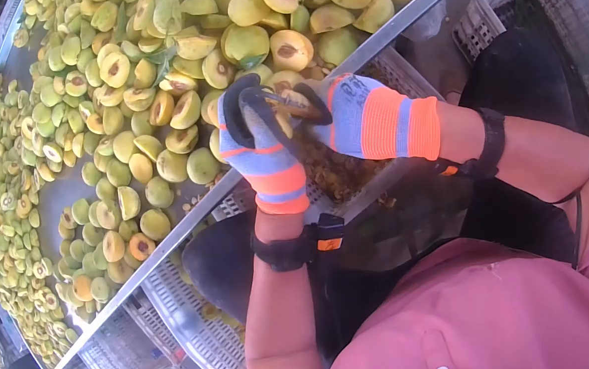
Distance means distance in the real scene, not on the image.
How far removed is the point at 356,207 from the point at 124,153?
17.79 inches

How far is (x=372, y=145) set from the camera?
0.264 meters

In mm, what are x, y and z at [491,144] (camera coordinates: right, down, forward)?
(175, -34, 230)

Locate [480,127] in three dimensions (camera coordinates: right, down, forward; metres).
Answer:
(0.165, -0.049, 0.233)

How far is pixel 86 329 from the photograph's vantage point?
2.161 feet

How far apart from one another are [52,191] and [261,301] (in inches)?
28.45

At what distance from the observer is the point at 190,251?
0.397 m

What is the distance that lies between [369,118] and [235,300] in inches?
11.38

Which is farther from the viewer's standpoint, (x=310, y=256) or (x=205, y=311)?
(x=205, y=311)

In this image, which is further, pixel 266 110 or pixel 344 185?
pixel 344 185

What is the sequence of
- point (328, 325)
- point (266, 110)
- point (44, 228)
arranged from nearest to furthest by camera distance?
point (266, 110) < point (328, 325) < point (44, 228)

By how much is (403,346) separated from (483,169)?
179mm

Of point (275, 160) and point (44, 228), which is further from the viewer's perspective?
point (44, 228)

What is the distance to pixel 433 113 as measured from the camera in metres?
0.242

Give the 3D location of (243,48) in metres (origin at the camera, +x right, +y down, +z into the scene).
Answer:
(-0.070, -0.183, 0.382)

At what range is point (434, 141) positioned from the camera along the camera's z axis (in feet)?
0.794

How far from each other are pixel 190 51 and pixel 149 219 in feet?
1.002

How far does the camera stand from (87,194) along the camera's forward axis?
0.653 metres

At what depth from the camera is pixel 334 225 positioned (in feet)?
1.108

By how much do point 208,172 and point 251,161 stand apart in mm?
202

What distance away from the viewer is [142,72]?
452 mm

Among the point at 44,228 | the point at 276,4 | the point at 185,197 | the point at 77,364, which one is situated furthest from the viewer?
the point at 77,364

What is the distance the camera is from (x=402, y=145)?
0.834 ft
